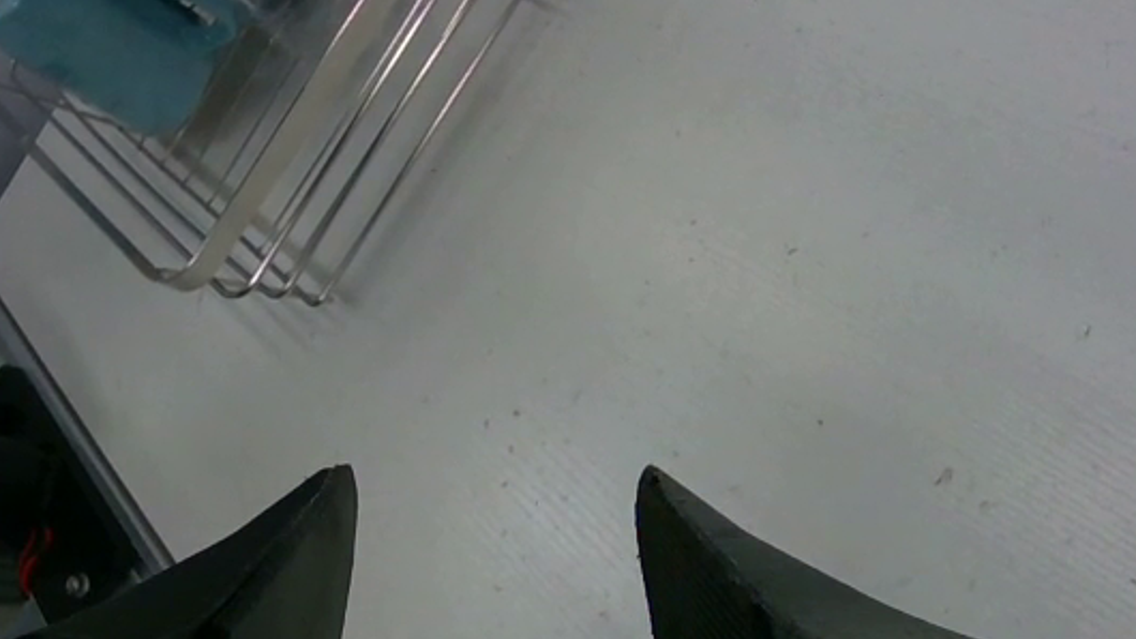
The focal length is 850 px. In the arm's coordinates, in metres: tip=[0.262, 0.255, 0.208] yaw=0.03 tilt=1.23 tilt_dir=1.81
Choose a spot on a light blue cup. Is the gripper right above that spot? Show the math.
Light blue cup: pixel (118, 41)
Spot straight below the gripper: (759, 549)
Error right in the picture ≈ -0.296 m
Error up in the picture ≈ 0.273 m
Picture right, in the arm's axes = (cos(yaw), sin(yaw)) = (cos(0.03), sin(0.03)) = (1.000, 0.030)
Picture up, in the arm's axes = (-sin(yaw), cos(yaw)) = (-0.030, 1.000)
Move = error right · picture right + error up · picture up = -0.296 · (1.000, 0.030) + 0.273 · (-0.030, 1.000) = (-0.304, 0.264) m
Goal = tip + move = (0.262, 0.255) + (-0.304, 0.264) = (-0.042, 0.519) m
Distance to move = √((-0.304)² + 0.264²) = 0.403 m
Lined up (within 0.02 m)? 0.403 ≥ 0.02, so no
